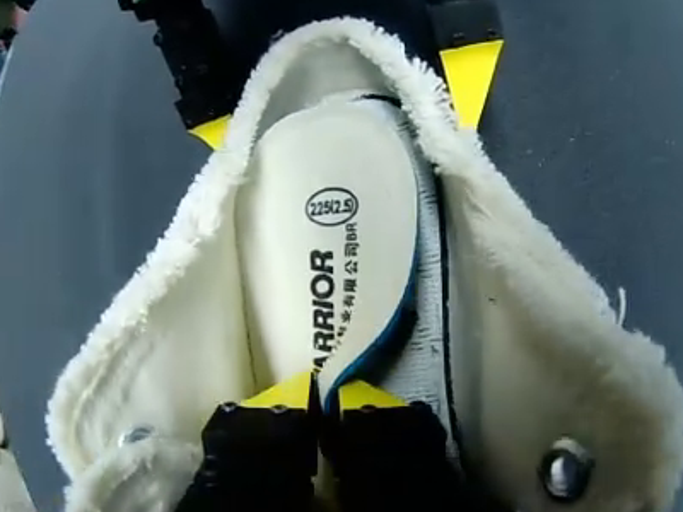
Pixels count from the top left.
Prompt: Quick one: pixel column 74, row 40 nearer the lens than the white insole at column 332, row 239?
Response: No

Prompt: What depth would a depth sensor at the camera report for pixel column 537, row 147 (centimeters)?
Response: 12 cm

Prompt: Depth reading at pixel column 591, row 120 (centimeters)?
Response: 11 cm

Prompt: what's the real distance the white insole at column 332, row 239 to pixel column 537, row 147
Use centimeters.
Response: 9 cm

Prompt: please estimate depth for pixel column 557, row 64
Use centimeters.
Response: 12 cm

